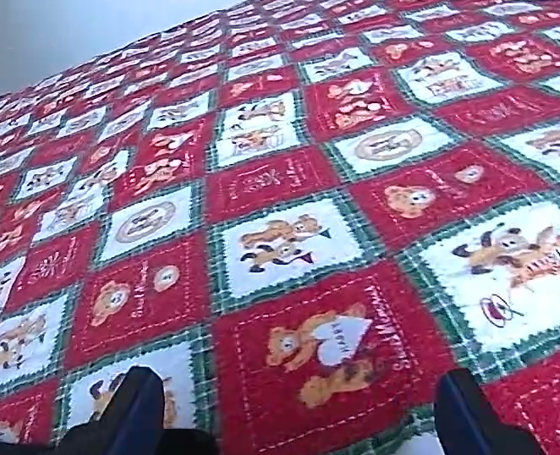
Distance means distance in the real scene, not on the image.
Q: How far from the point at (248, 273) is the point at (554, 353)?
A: 16.8 cm
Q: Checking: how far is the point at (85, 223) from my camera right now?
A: 44.5 cm
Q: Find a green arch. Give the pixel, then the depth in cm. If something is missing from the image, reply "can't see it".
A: can't see it
